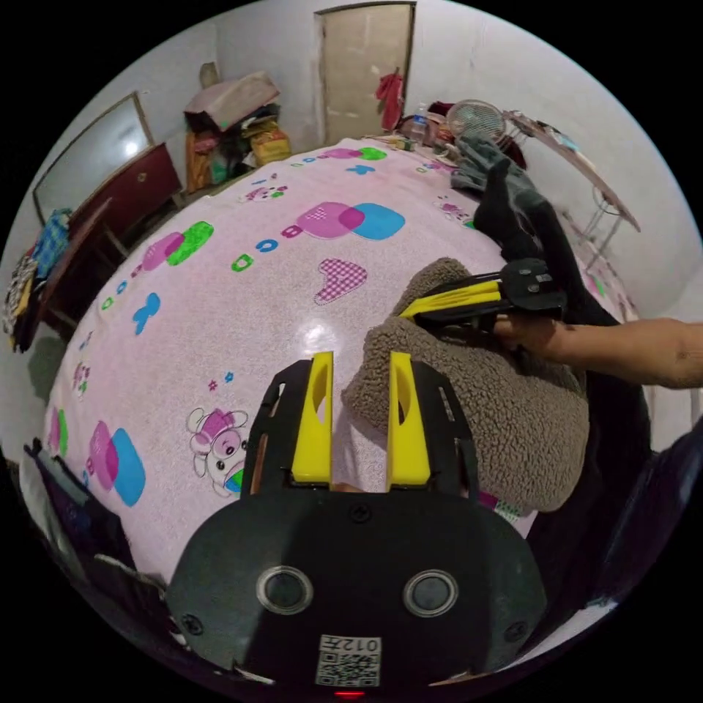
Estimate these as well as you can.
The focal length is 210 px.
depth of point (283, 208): 37.0 cm
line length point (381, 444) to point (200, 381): 25.5 cm
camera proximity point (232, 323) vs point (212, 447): Point (212, 447)
